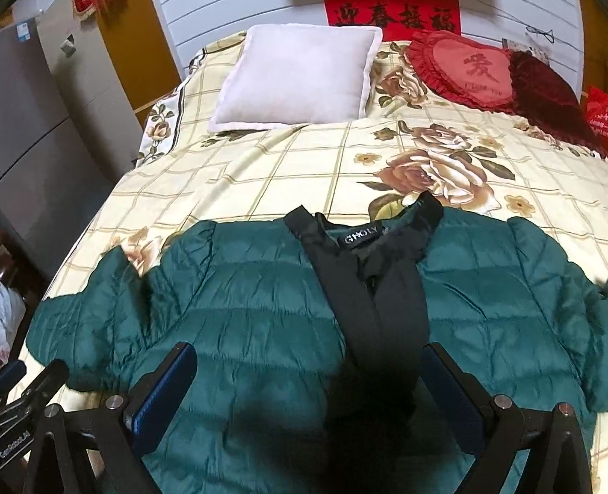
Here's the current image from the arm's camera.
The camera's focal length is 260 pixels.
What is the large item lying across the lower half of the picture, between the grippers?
It is a green quilted jacket with a dark collar.
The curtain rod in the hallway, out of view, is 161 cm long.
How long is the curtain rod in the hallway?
The curtain rod in the hallway is 161 cm long.
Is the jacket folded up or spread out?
Spread out
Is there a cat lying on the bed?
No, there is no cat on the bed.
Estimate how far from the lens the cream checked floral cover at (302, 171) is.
16.7 in
